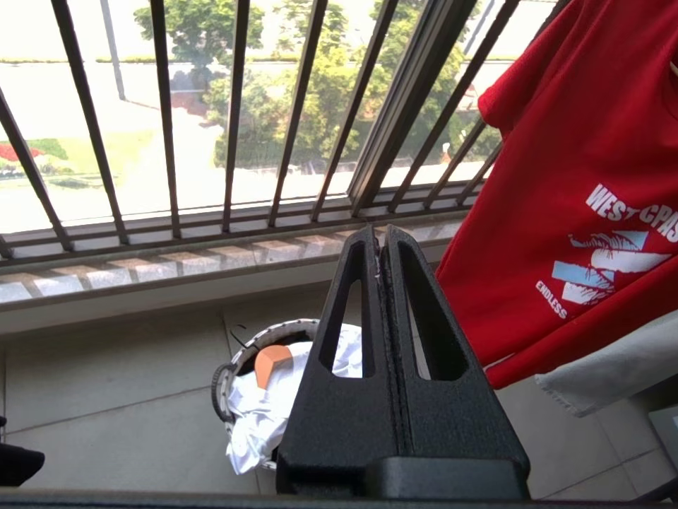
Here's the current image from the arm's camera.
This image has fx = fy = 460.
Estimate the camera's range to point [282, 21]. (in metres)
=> 0.773 m
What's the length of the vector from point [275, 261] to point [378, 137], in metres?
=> 0.419 m
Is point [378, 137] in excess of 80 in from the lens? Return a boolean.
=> False
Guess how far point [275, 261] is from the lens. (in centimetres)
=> 121.4 cm
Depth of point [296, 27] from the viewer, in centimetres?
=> 79.1 cm
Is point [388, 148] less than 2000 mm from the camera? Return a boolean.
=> True
